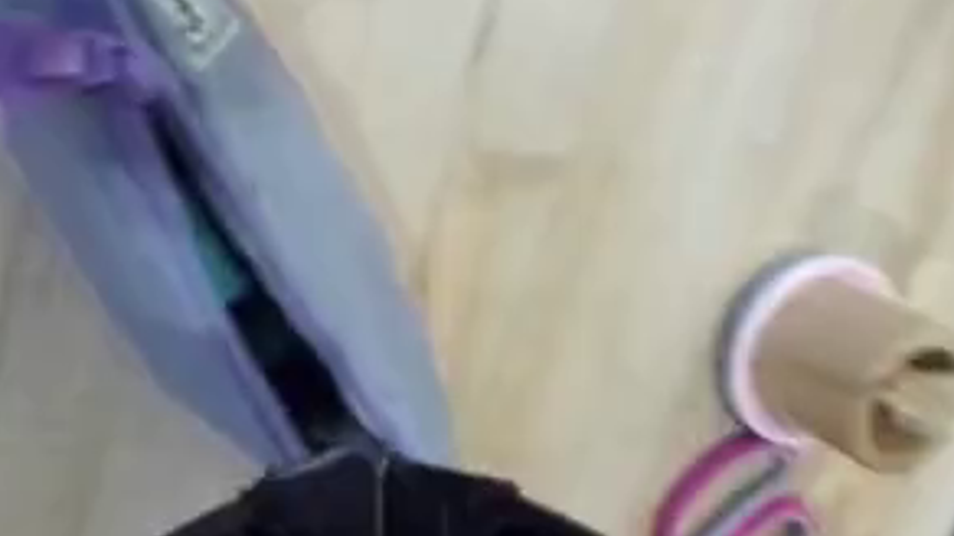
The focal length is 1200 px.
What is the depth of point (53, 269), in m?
0.385
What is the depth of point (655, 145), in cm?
44.1
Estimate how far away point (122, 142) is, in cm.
28.6
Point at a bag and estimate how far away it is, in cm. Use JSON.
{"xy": [168, 181], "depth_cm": 28.9}
